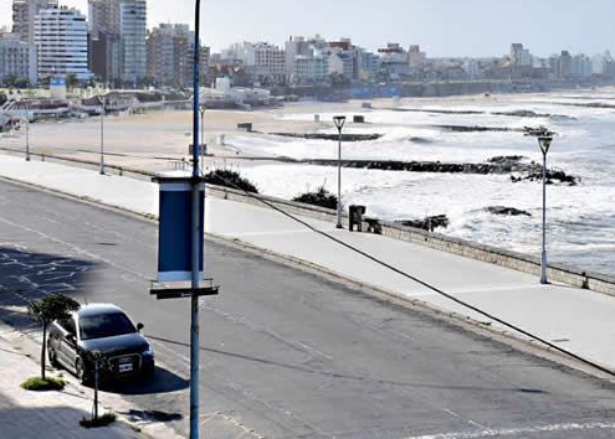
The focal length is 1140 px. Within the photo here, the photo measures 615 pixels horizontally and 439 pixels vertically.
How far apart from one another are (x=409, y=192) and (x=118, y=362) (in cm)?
5362

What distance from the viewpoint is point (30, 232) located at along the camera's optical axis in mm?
40207

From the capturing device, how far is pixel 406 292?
95.0 ft

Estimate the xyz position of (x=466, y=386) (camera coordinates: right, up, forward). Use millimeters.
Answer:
(2809, -2953, 20108)

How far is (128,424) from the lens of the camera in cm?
1807

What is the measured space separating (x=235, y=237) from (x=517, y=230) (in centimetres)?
2028

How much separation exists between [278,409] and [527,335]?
7414mm

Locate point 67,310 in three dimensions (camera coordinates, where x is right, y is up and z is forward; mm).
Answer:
(-4480, -1709, 21494)

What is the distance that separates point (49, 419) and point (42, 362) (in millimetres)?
2363

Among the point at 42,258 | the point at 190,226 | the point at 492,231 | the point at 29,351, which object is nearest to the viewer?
the point at 190,226

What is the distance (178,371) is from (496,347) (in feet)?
21.2

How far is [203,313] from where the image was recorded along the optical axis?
26559 mm

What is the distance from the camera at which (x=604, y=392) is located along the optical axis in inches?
779

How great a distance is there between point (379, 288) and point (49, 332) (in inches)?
380

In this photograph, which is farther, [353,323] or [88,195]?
[88,195]

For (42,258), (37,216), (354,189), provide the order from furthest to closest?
(354,189)
(37,216)
(42,258)

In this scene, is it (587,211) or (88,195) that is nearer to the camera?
(88,195)

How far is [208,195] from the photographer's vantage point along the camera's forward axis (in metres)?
50.9

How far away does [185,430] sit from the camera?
1798 cm

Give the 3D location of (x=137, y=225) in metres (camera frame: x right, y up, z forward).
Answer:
(-6.31, -0.21, 42.65)

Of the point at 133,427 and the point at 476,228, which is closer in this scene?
the point at 133,427

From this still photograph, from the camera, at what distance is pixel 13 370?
70.4ft

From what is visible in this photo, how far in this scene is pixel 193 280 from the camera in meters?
14.6
